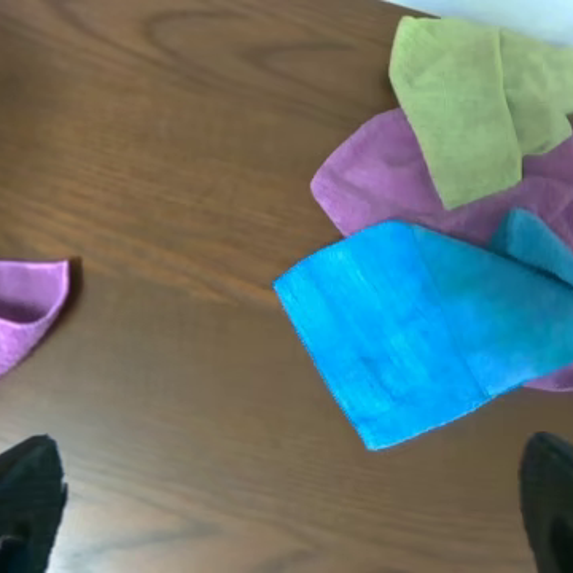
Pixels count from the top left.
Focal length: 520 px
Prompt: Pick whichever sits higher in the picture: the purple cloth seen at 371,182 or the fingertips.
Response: the purple cloth seen at 371,182

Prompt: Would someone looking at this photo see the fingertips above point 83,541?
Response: yes

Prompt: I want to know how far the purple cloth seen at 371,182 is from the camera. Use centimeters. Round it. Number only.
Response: 47

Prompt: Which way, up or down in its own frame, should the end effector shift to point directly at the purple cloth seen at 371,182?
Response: down

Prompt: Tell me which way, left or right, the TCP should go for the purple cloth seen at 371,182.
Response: right

